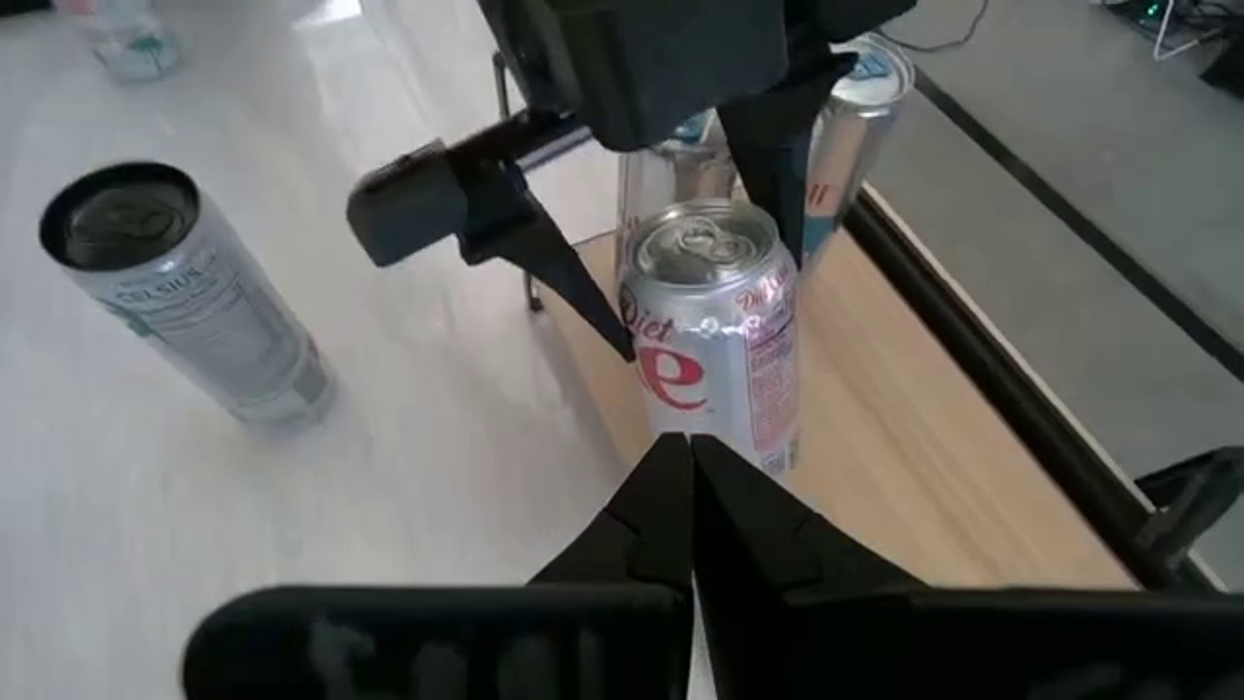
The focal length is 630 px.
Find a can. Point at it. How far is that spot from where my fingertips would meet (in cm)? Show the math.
Where the fingertips would meet: pixel (690, 458), depth ≈ 10.9 cm
Can: pixel (706, 290), depth ≈ 20.4 cm
Forward = object depth − fingertip depth = 20.4 − 10.9 = 9.5 cm
Right of the fingertips ≈ 1.5 cm
Down from the fingertips ≈ -3.8 cm
Total distance = √(forward² + right² + down²) = √(9.5² + 1.5² + (-3.8)²) = 10.3 cm
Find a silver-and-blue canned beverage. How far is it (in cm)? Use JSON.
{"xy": [127, 35], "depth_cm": 46.7}
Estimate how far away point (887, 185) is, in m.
1.61
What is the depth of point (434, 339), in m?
0.40
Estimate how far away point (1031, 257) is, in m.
1.51
